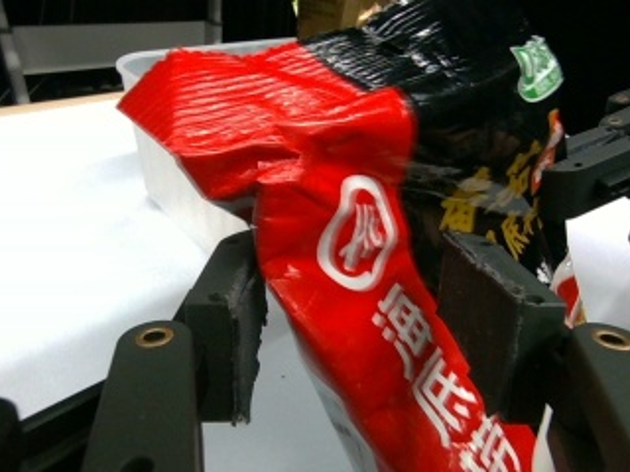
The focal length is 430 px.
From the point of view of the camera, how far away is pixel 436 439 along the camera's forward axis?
93 millimetres

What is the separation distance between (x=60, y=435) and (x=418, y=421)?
0.069m

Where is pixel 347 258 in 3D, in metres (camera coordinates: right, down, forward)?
(0.007, 0.005, 0.092)

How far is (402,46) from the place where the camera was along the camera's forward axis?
106 millimetres

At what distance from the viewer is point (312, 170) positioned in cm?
8.7

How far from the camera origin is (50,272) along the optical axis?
0.233 m

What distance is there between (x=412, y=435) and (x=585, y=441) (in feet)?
0.127

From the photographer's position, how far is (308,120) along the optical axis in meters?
0.089

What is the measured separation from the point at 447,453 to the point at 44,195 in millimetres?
290

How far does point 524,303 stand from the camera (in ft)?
0.223

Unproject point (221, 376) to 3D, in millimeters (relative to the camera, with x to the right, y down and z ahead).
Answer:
(-16, 24, 74)

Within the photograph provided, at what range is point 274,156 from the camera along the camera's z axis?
86mm

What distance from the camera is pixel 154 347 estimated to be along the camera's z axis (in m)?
0.064

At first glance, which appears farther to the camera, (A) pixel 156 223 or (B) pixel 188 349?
(A) pixel 156 223

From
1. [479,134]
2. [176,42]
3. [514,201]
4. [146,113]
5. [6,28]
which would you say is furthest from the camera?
[176,42]

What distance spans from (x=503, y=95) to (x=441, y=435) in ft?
0.293

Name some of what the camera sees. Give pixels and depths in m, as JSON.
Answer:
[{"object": "bag", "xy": [363, 244], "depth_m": 0.094}]

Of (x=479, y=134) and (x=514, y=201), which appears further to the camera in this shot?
(x=514, y=201)
